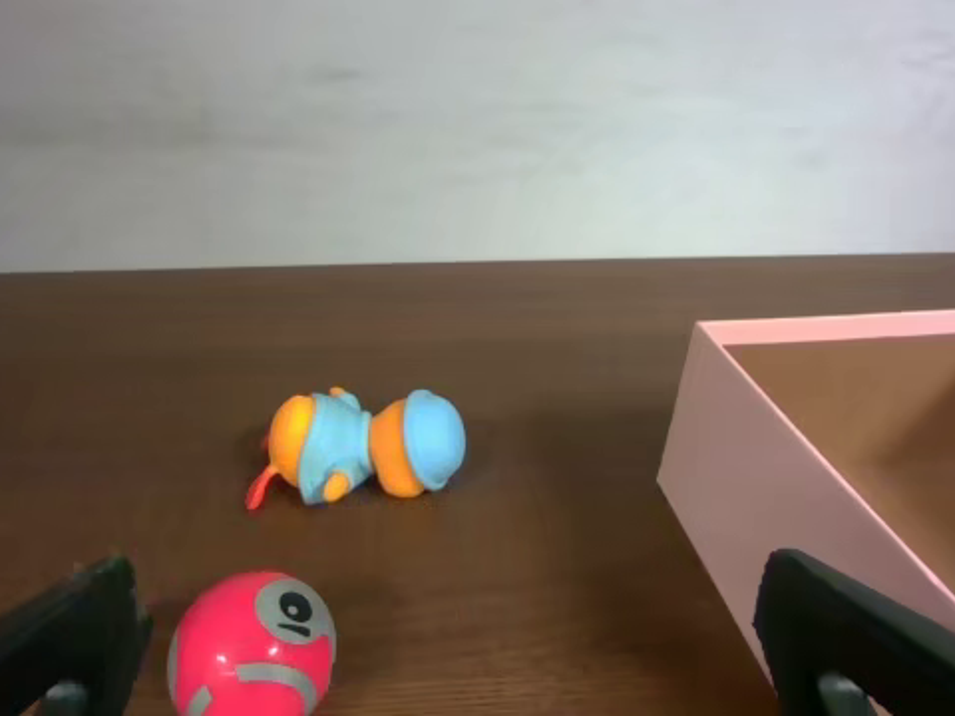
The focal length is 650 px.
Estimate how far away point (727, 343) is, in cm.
31.0
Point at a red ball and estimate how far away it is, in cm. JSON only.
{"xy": [253, 637], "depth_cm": 21.4}
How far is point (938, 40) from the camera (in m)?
0.57
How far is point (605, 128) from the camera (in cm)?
58.3
